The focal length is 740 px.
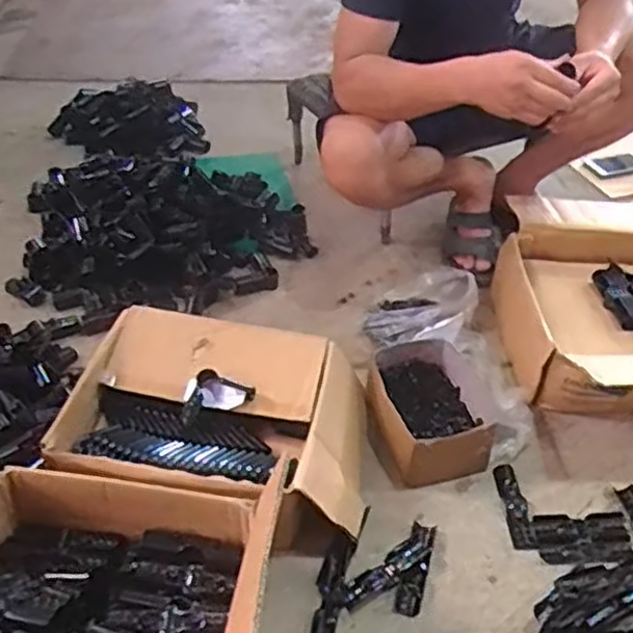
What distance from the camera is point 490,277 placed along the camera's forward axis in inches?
53.74

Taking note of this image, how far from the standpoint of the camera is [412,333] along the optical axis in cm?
120.8

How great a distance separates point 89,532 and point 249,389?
0.884ft

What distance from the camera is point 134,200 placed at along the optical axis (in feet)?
4.30

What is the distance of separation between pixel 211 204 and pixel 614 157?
3.259 feet

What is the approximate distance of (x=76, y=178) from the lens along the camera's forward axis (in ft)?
4.90

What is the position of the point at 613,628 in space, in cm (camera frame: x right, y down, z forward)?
(35.0, 36.7, 86.8)

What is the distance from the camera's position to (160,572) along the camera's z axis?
84.5 cm

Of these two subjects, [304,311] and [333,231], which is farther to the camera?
[333,231]

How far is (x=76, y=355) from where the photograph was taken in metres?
1.18

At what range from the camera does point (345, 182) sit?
3.810ft

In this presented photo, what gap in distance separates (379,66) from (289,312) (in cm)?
45.0

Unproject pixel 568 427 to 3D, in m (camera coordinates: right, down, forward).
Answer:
(0.388, 0.172, 1.132)

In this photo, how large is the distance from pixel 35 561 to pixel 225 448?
0.26 metres

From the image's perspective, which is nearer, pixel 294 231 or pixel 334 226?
pixel 294 231

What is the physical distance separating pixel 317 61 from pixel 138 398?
1.43 metres

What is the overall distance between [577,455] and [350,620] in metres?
0.43

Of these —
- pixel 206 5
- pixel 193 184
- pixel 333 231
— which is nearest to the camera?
pixel 193 184

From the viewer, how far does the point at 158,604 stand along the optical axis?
0.80 m

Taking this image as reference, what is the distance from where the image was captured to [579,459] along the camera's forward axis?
1.09 meters

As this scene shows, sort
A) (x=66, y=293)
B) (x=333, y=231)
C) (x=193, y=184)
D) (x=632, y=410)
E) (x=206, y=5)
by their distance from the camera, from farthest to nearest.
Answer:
(x=206, y=5), (x=333, y=231), (x=193, y=184), (x=66, y=293), (x=632, y=410)

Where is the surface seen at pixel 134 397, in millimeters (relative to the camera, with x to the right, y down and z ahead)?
(-251, 112, 1023)

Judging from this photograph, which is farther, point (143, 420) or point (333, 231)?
point (333, 231)
